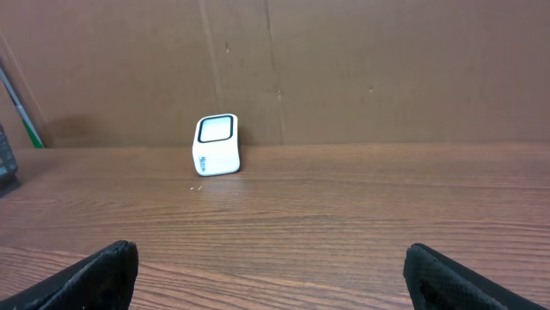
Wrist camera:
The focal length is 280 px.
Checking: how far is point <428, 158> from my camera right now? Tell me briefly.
The camera sees point <428, 158> at a depth of 51 centimetres.

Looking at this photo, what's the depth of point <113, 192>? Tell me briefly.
The z-distance from the camera to point <113, 192> is 55 centimetres.

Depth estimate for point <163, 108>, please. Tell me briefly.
In camera coordinates, point <163, 108> has a depth of 71 centimetres.

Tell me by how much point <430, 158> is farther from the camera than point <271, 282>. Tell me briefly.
The camera's distance to point <430, 158> is greater than its distance to point <271, 282> by 20 centimetres.

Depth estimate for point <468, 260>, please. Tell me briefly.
From the lens, point <468, 260> is about 30 centimetres away.

